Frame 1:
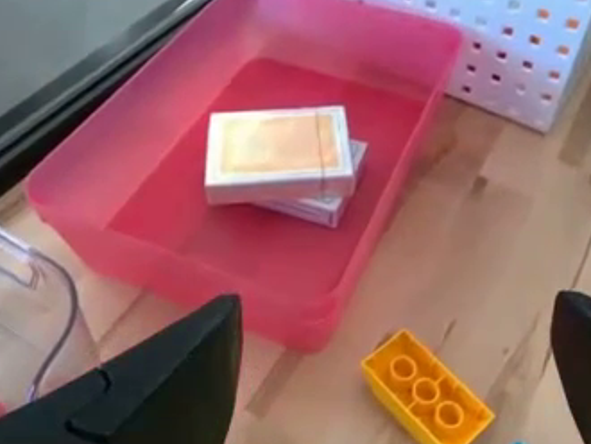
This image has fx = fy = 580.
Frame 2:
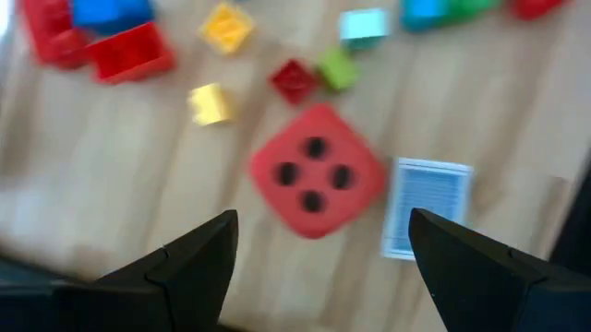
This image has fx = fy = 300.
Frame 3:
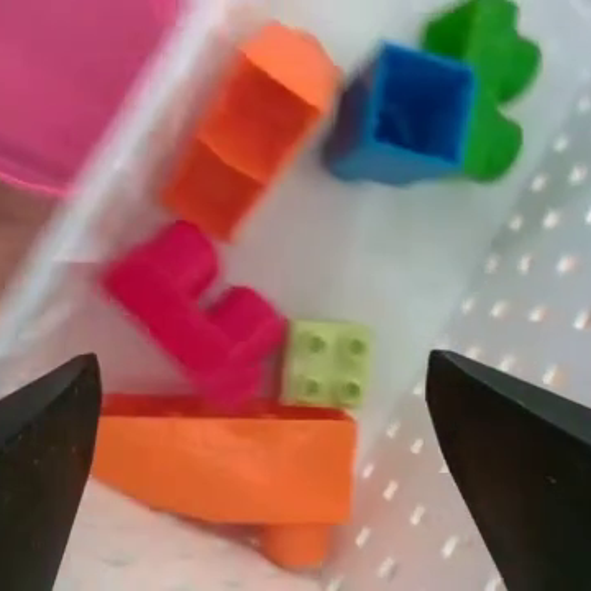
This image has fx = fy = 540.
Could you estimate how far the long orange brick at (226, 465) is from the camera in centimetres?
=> approximately 19.1 cm
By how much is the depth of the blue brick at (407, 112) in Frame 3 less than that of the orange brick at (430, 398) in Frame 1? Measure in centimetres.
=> 10.5 cm
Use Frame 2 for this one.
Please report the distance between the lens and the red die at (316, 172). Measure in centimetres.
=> approximately 20.4 cm
